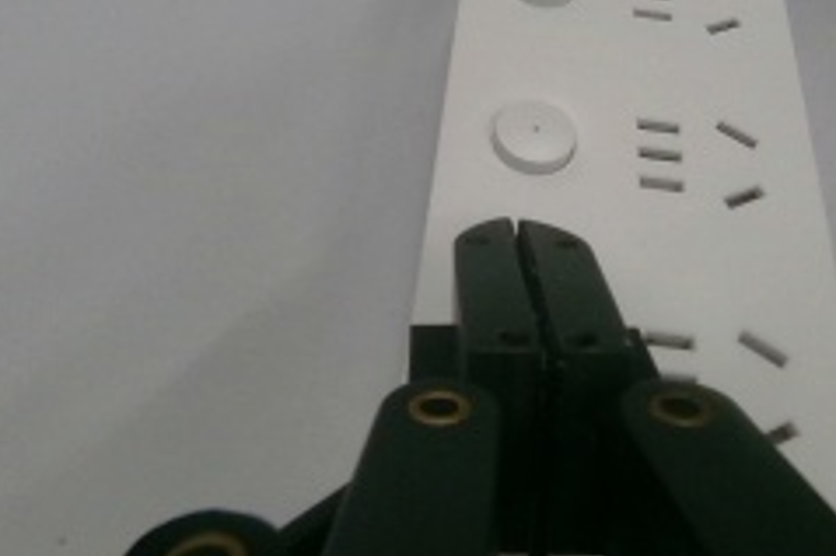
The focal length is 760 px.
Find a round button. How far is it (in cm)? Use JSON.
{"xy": [533, 124], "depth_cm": 13.0}
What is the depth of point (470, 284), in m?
0.089
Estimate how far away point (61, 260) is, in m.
0.148
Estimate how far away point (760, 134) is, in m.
0.135
